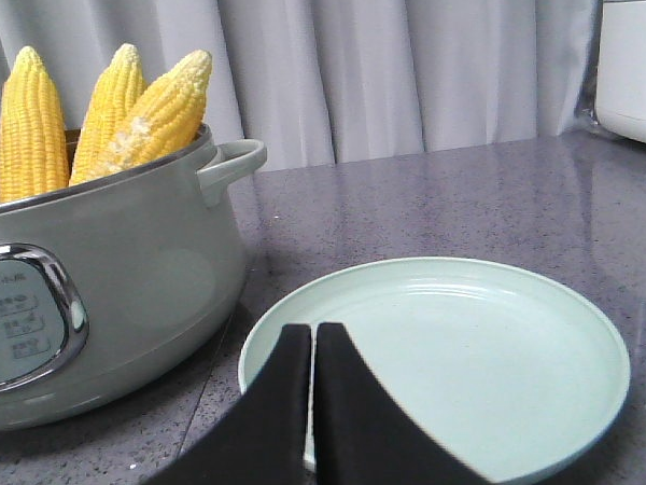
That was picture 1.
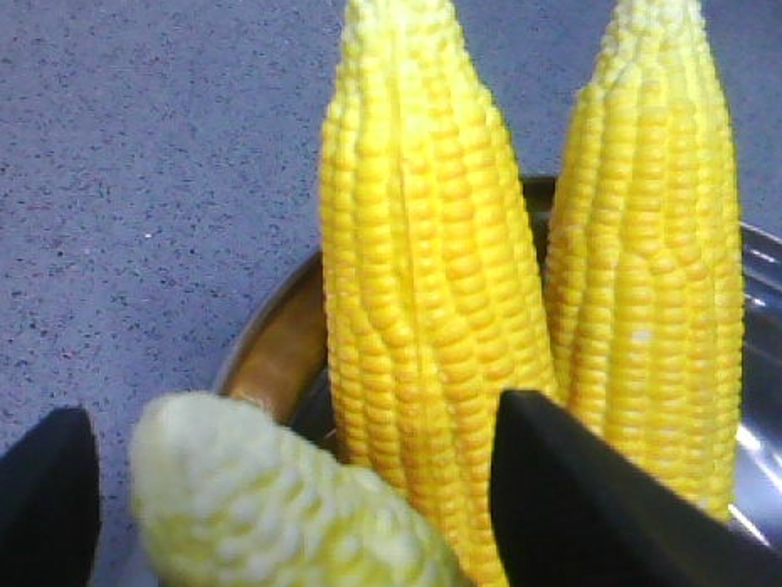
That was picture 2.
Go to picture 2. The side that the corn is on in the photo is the right.
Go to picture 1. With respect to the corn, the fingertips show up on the right side of the frame.
